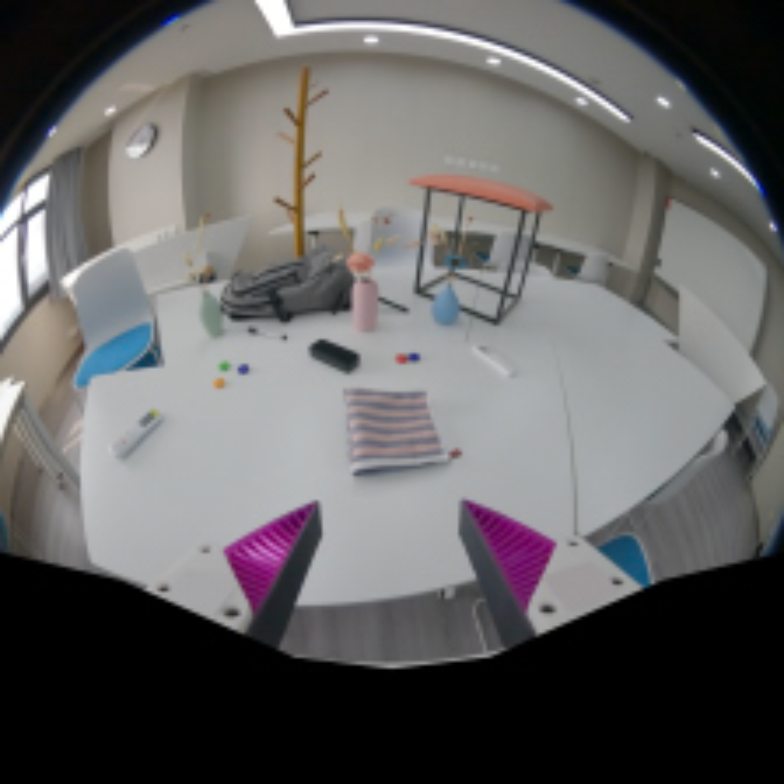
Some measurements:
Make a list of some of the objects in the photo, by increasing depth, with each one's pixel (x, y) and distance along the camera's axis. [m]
1. striped cloth pouch: [383, 428]; 0.588 m
2. green vase: [211, 316]; 0.785 m
3. pink vase: [365, 295]; 0.813 m
4. white remote control: [488, 355]; 0.819 m
5. gray backpack: [316, 281]; 0.898 m
6. blue teardrop vase: [446, 306]; 0.909 m
7. white chair: [505, 239]; 2.300 m
8. white chair: [593, 271]; 2.656 m

